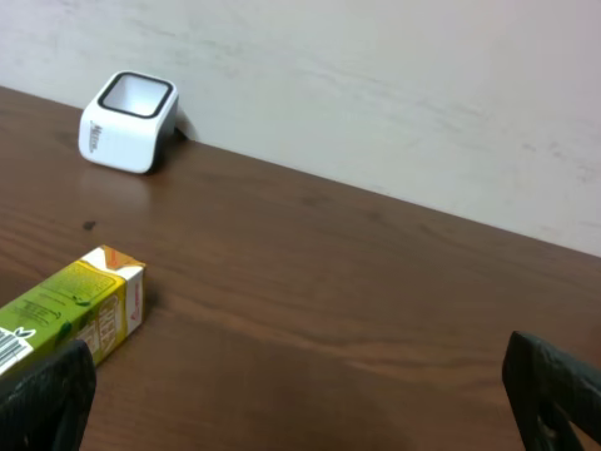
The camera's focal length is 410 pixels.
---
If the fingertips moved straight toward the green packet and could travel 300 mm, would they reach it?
yes
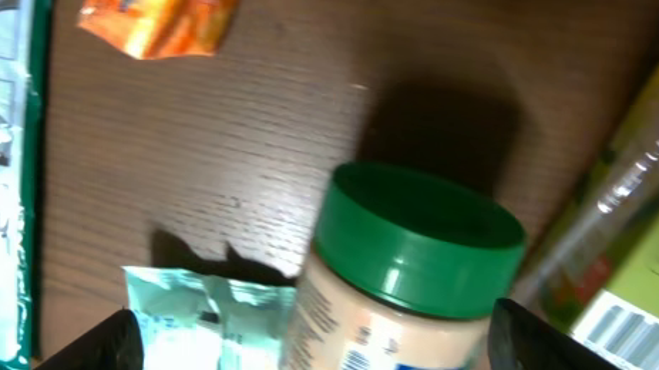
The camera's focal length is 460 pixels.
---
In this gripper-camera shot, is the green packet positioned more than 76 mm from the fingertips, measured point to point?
yes
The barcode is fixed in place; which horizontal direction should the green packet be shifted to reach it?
right
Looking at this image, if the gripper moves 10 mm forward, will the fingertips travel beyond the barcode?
no
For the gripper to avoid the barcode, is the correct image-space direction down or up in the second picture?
up
